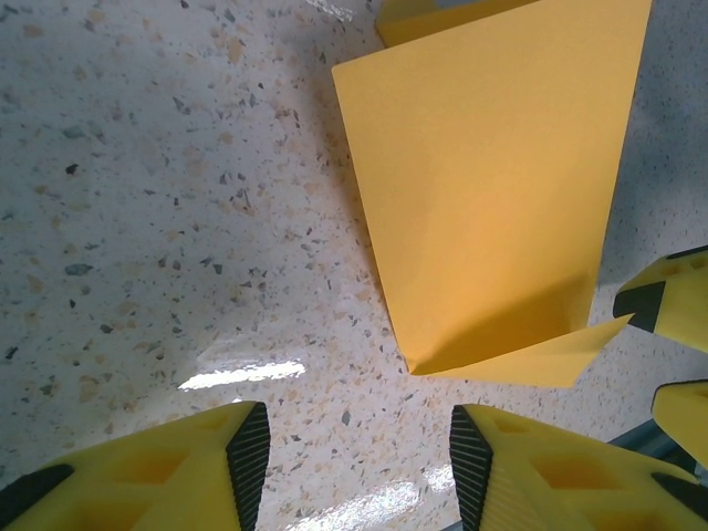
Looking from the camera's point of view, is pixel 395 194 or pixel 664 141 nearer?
pixel 395 194

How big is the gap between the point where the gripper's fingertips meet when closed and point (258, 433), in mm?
22

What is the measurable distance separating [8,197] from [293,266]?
2.49 inches

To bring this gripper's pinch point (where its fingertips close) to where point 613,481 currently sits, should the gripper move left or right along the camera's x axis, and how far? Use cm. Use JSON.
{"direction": "right", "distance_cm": 3.6}

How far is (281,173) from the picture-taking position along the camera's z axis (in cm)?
11.2

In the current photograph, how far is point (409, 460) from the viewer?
0.537 ft

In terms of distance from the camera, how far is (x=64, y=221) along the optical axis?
0.085 metres

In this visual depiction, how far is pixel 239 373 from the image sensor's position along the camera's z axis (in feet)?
0.374

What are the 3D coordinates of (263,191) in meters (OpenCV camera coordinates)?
(-0.023, -0.019, 0.110)

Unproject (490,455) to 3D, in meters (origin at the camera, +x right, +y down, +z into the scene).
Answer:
(0.022, 0.030, 0.068)

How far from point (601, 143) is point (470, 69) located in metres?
0.057

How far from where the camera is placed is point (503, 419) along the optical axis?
0.080 metres

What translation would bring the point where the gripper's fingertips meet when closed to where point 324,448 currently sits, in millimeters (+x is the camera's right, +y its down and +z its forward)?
(-11, 24, 44)

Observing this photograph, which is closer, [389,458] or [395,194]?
[395,194]

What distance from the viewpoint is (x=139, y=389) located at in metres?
0.099

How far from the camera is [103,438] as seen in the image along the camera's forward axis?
0.096 meters

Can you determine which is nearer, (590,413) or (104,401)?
(104,401)

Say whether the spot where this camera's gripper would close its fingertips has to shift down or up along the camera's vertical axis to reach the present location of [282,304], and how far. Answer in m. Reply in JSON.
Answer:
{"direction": "up", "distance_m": 0.023}

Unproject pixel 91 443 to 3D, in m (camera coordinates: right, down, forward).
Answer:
(-0.058, 0.039, 0.094)

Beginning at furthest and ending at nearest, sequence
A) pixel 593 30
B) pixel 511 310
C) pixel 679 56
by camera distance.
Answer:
pixel 679 56 → pixel 511 310 → pixel 593 30

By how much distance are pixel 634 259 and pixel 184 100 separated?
27.8 centimetres

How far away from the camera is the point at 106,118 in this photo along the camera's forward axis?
0.086m

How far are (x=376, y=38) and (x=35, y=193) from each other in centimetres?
9.4

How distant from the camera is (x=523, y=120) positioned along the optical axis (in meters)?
0.121

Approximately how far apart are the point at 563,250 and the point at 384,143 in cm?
8.7

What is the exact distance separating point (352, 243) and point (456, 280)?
4.0cm

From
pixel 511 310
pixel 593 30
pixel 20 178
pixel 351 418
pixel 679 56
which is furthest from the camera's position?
pixel 679 56
